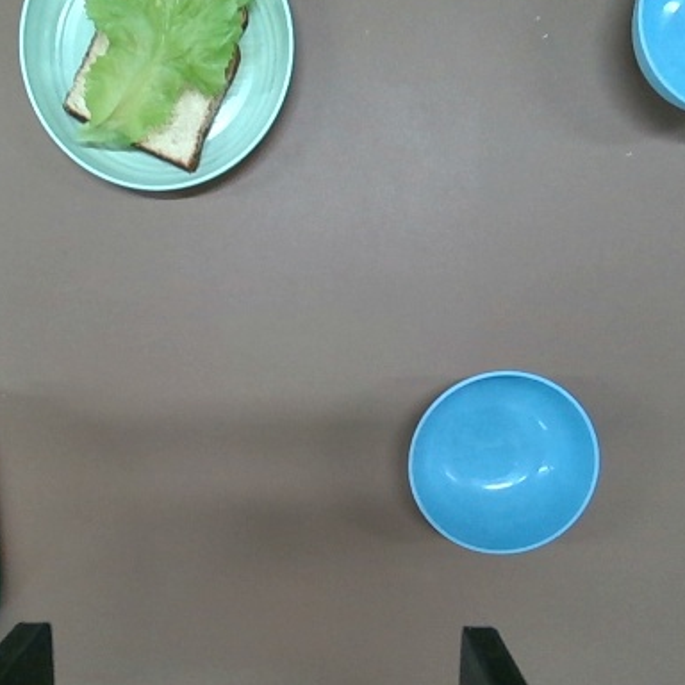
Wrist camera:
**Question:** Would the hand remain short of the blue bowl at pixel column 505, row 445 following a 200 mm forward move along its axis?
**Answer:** yes

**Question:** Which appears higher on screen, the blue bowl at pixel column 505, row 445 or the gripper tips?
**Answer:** the blue bowl at pixel column 505, row 445

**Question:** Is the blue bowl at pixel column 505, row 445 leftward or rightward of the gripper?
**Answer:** right

